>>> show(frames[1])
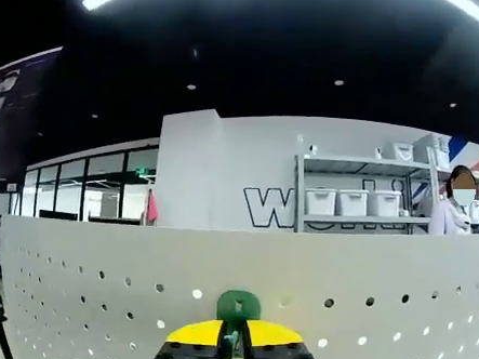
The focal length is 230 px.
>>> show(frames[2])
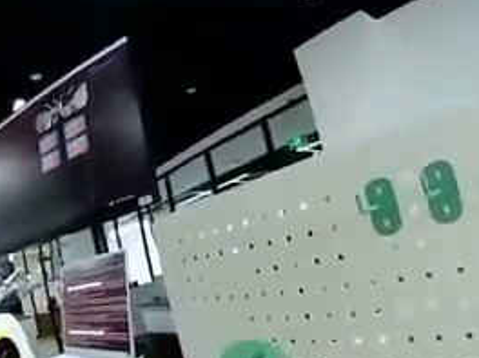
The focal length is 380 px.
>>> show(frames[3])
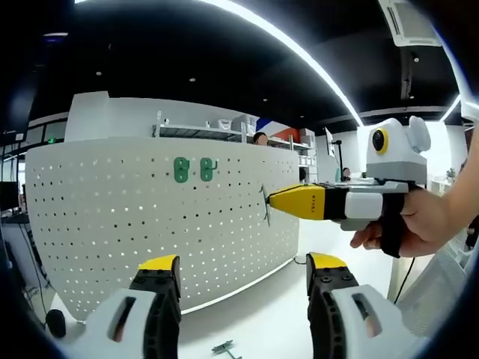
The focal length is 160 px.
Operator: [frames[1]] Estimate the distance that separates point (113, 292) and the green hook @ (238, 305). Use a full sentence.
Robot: distance from point (113, 292) to the green hook @ (238, 305) is roughly 9.0cm
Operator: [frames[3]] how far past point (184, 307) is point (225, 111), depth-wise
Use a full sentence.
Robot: Point (225, 111) sits deeper in the scene than point (184, 307), by 293.3cm.
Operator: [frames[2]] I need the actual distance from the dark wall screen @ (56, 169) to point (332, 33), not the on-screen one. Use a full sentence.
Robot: The straight-line distance between the dark wall screen @ (56, 169) and point (332, 33) is 271.0cm.
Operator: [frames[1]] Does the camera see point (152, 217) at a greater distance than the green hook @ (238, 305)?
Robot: Yes
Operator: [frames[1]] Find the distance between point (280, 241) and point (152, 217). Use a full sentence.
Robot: The vector from point (280, 241) to point (152, 217) has a length of 261.7cm.
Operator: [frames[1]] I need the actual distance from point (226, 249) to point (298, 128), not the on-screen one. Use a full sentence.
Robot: The distance separating point (226, 249) and point (298, 128) is roughly 280.2cm.
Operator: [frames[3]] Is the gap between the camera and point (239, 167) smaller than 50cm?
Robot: Yes
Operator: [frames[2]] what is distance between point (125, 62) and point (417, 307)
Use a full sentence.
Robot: Taking depth into account, point (125, 62) and point (417, 307) are 67.0cm apart.
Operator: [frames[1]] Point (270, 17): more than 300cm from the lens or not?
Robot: No
